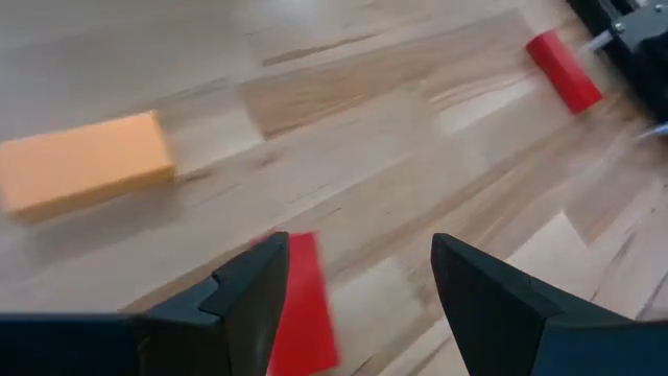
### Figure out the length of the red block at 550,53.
approximately 74 millimeters

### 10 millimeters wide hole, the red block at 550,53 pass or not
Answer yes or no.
no

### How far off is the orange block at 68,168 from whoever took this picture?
approximately 133 millimeters

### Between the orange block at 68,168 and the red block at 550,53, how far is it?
approximately 346 millimeters

